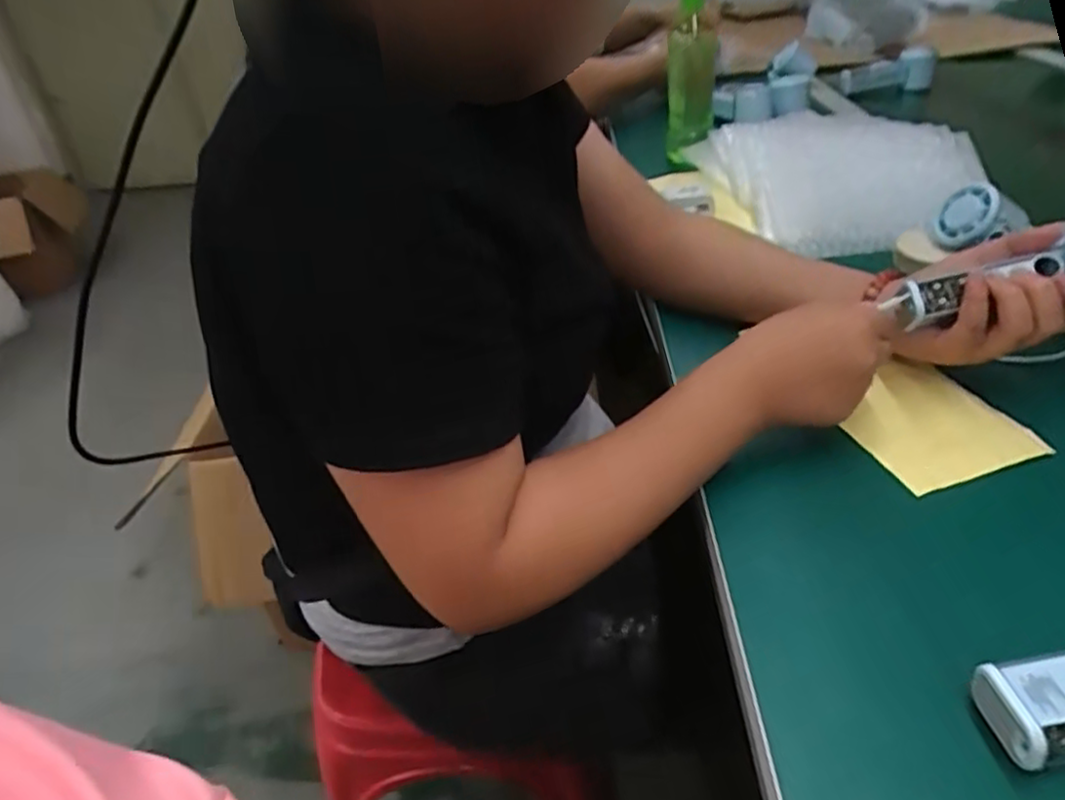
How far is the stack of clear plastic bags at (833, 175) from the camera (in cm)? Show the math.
Opposite edges: (696, 168), (968, 135)
True size ≈ 31.6 cm
Apparent size = √((968 − 696)² + (168 − 135)²) = 274 px
Focal length ≈ 670 px
Depth = focal length × true size ÷ apparent size = 670 × 31.6 ÷ 274 = 77.3 cm
